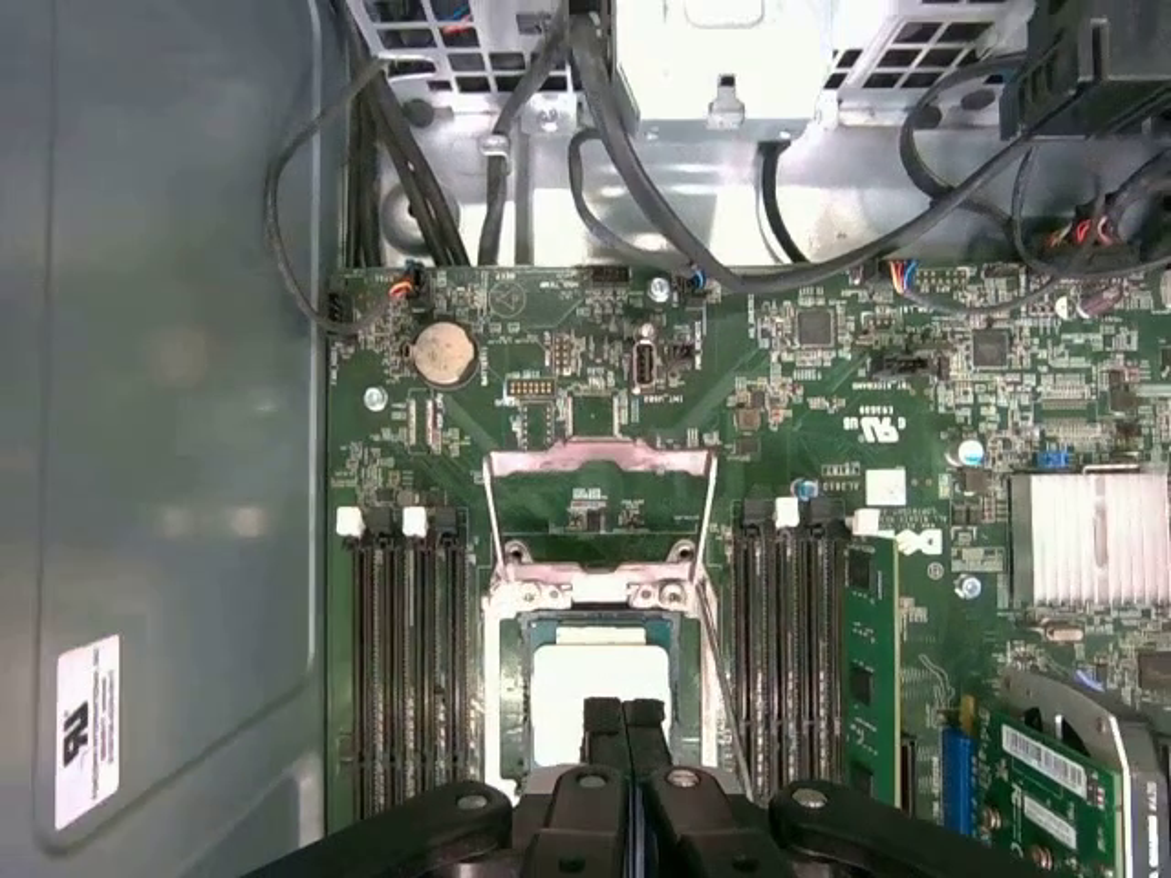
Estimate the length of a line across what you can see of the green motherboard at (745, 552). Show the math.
True span ≈ 23.4 cm
Opposite edges: (328, 546), (1060, 558)
Apparent span = √((1060 - 328)² + (558 - 546)²) = 732 px
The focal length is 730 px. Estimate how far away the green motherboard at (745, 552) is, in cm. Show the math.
Depth = focal length × true span / apparent span = 730 × 23.4 / 732 = 23.3 cm
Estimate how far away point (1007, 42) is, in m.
0.220
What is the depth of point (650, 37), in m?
0.161
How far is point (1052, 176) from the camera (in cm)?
24.6
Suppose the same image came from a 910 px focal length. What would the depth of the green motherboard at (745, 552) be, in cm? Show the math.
Depth = focal length × true span / apparent span = 910 × 23.4 / 732 = 29.1 cm
